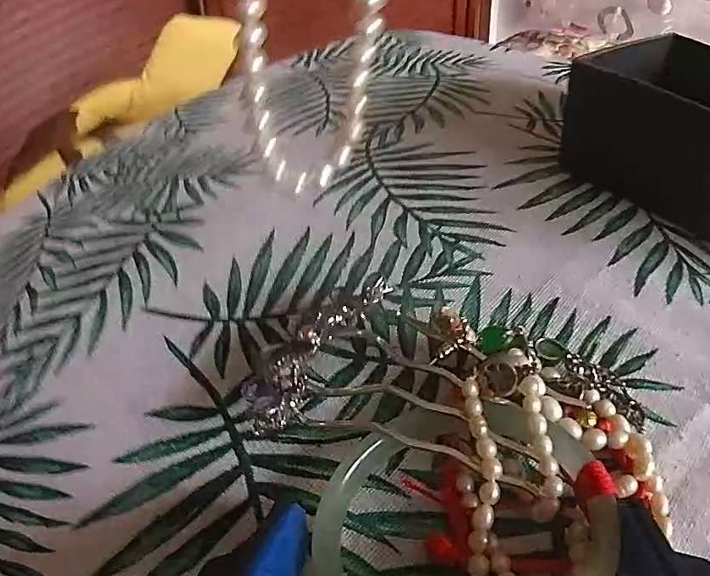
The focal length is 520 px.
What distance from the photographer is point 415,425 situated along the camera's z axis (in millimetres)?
134

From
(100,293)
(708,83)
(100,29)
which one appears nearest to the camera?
(100,293)

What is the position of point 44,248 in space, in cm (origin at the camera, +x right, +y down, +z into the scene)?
(-16.9, -2.8, 24.5)

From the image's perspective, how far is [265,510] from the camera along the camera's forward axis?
12.5 centimetres

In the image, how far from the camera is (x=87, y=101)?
0.507m

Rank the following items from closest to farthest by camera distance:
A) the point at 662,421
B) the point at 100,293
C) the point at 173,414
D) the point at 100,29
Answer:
1. the point at 662,421
2. the point at 173,414
3. the point at 100,293
4. the point at 100,29

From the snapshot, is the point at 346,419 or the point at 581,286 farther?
the point at 581,286

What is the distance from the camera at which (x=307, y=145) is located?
273 millimetres

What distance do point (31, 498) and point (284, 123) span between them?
0.784 ft

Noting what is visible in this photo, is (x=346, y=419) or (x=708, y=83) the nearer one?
(x=346, y=419)

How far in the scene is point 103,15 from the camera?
69.4 centimetres

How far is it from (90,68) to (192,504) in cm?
83.8

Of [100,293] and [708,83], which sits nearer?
[100,293]

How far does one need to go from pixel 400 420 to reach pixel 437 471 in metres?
0.018

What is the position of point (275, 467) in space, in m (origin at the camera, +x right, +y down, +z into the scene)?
(-0.023, 0.047, 0.134)

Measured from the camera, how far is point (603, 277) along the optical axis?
17.2 centimetres

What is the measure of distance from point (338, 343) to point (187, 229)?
0.106 meters

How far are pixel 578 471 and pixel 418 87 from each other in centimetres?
27.7

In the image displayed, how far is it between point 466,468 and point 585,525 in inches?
1.25

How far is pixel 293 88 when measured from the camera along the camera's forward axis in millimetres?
349

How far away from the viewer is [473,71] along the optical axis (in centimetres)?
34.5

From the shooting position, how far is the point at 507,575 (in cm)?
9.7

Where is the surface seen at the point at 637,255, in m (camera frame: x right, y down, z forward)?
(0.107, -0.016, 0.180)
